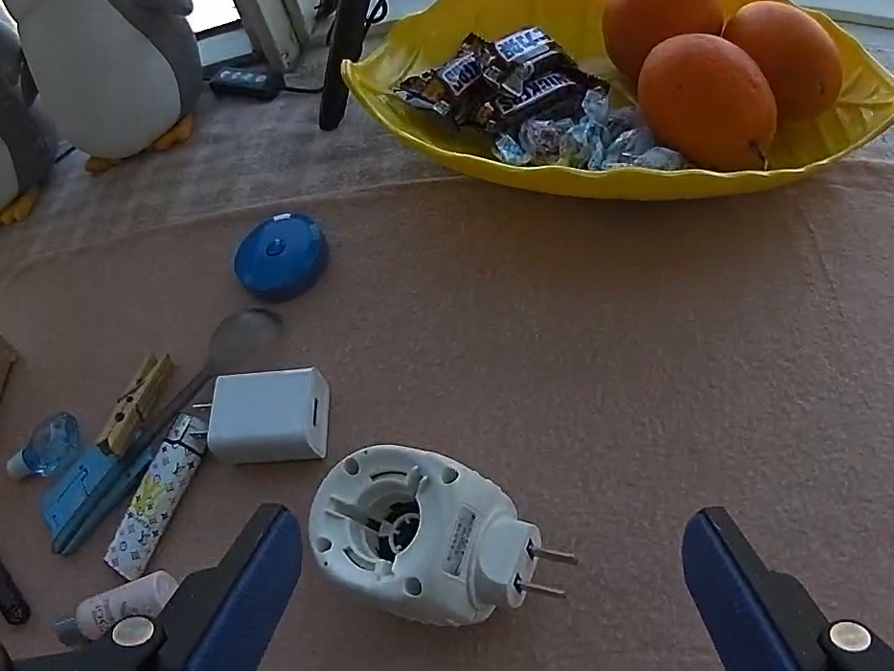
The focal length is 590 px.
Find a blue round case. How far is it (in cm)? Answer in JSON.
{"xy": [280, 254], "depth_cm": 28.0}
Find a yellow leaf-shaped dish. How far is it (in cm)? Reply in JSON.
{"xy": [851, 129], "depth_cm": 25.8}
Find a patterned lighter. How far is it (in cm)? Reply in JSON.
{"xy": [155, 498], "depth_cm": 22.6}
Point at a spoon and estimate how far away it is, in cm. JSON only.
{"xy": [220, 348], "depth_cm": 26.6}
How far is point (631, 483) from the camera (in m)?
0.217
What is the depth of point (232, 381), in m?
0.235
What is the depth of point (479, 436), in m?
0.235
